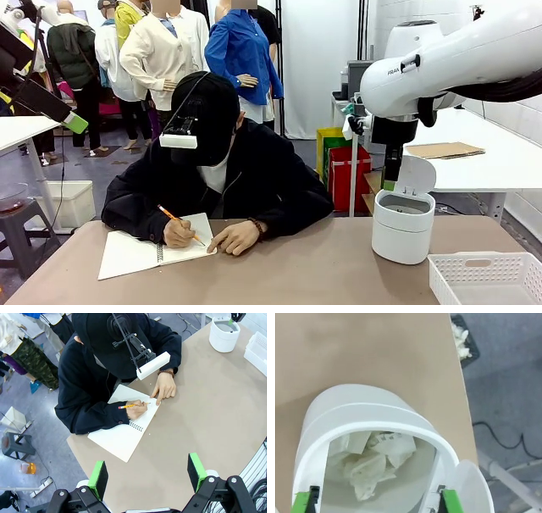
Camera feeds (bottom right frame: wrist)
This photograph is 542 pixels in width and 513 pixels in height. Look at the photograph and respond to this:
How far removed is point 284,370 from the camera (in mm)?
281

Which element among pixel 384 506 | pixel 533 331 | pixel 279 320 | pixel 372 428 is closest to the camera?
pixel 372 428

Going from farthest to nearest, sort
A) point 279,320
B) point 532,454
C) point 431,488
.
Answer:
point 532,454
point 279,320
point 431,488

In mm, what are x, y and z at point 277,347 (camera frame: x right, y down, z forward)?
(-137, -72, 272)

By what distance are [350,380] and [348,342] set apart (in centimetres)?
4.2

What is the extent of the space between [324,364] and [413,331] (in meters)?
0.106

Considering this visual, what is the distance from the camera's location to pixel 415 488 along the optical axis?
27.3 cm

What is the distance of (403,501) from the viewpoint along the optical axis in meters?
0.286

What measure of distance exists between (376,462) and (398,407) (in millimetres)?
96

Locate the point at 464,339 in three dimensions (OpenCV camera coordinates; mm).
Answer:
(243, -325, 1196)

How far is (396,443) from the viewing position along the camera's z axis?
1.012ft

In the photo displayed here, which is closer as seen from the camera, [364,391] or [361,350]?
[364,391]

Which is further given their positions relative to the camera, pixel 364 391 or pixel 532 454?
pixel 532 454

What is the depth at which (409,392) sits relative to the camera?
1.085 feet

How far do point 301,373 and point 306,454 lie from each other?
13.9 cm

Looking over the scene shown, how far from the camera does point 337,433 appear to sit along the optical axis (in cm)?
18.0

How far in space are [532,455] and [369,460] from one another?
5.240 ft

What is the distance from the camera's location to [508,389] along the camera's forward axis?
4.730 feet

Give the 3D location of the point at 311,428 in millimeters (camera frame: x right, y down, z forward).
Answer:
(-74, 11, 208)

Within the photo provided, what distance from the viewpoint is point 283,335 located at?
270mm

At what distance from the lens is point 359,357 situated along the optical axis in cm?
30.1

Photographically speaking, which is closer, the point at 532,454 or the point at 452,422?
the point at 452,422

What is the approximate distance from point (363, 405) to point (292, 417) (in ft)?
0.399
